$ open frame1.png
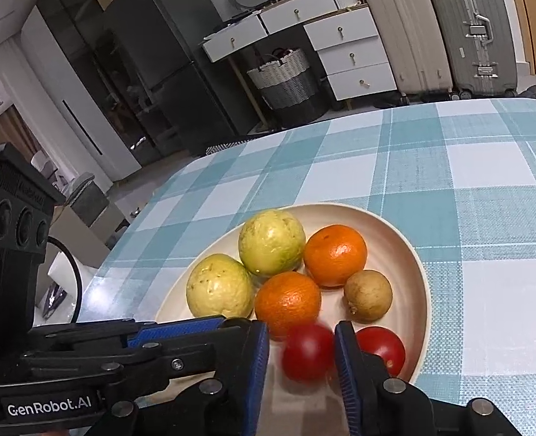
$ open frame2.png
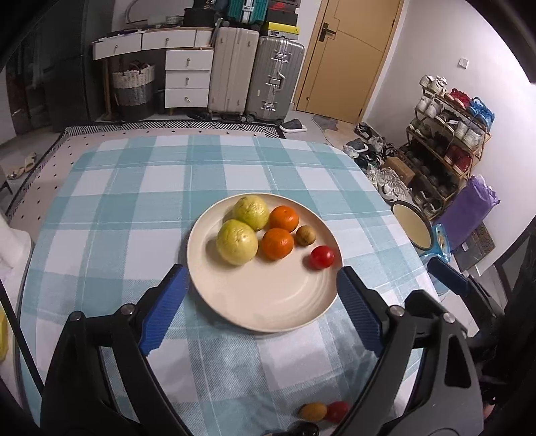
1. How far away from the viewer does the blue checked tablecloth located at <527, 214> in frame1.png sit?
about 0.150 meters
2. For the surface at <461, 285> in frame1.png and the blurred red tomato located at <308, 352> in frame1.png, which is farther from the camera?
the surface at <461, 285> in frame1.png
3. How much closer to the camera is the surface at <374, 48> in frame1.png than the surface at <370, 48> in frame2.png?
0.247 meters
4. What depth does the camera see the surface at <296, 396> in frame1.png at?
about 0.141 meters
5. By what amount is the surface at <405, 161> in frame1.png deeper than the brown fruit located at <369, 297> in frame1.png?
about 0.115 meters
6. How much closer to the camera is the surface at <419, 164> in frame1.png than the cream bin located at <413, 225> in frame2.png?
0.435 meters
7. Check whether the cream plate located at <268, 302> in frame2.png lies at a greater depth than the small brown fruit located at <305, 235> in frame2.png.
no
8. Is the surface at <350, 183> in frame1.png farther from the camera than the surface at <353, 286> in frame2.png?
yes
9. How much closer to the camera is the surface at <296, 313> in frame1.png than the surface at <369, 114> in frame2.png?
1.892 meters
